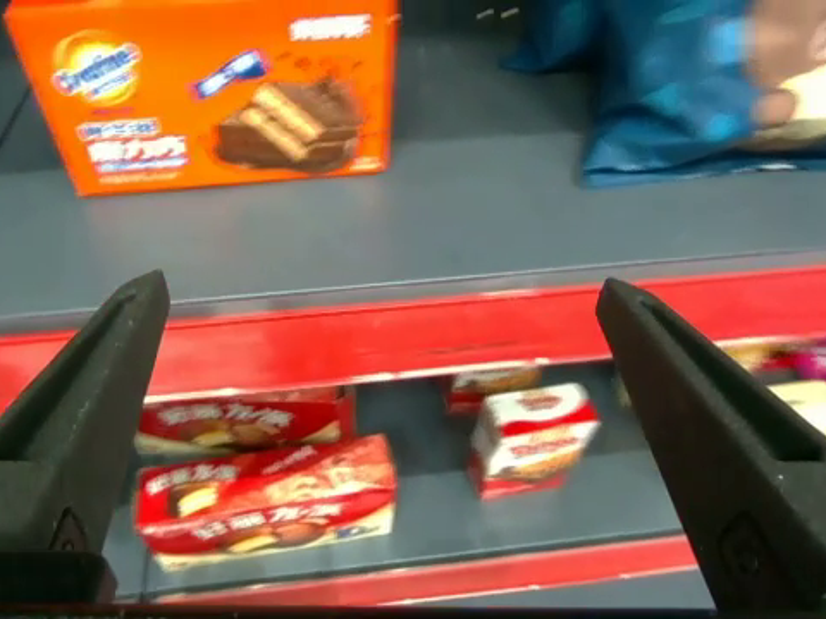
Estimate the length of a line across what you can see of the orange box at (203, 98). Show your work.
Actual span ~ 18.8 cm
Endpoints: (36, 98), (391, 98)
Span in the image = 391 - 36 = 355 px
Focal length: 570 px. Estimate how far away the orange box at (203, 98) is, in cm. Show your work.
Distance from the camera = focal length * actual span / span in the image = 570 * 18.8 / 355 = 30.2 cm
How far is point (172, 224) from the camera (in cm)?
31.8
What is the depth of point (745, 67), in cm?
28.8
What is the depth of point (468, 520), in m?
0.631
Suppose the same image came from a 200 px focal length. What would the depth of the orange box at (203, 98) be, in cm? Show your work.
Distance from the camera = focal length * actual span / span in the image = 200 * 18.8 / 355 = 10.6 cm
